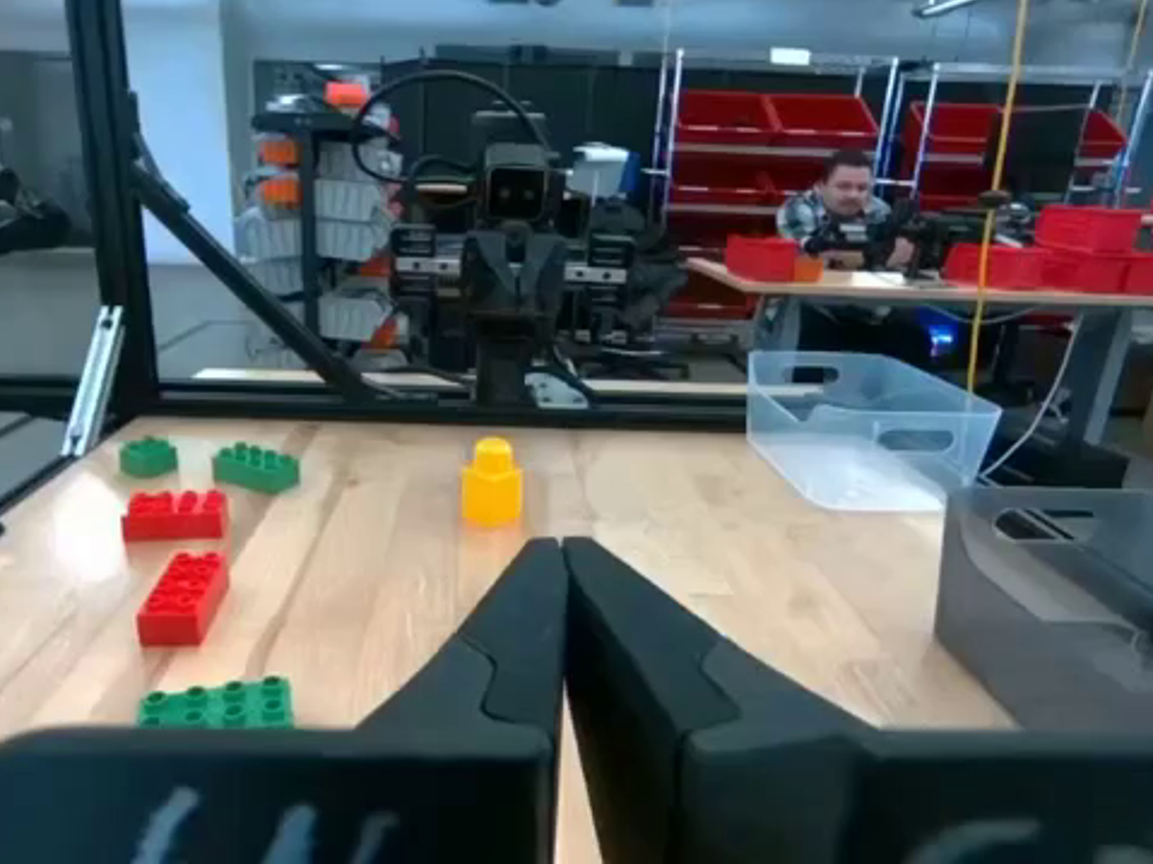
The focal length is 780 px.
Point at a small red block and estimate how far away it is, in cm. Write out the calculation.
Position in the image: (179, 607)
Endpoints: (157, 586), (212, 615)
Size in pixels = √((212 − 157)² + (615 − 586)²) = 62 px
Real size ≈ 3.4 cm
Depth = focal length × real size ÷ size in pixels = 780 × 3.4 ÷ 62 = 42.8 cm
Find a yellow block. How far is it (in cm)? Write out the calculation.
Position in the image: (489, 477)
Endpoints: (492, 439), (492, 525)
Size in pixels = 525 − 439 = 86 px
Real size ≈ 6.1 cm
Depth = focal length × real size ÷ size in pixels = 780 × 6.1 ÷ 86 = 55.3 cm
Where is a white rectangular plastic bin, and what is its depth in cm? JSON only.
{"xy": [870, 432], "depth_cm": 57.6}
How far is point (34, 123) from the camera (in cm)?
393.2
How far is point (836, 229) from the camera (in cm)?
241.4
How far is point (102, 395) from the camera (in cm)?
69.6
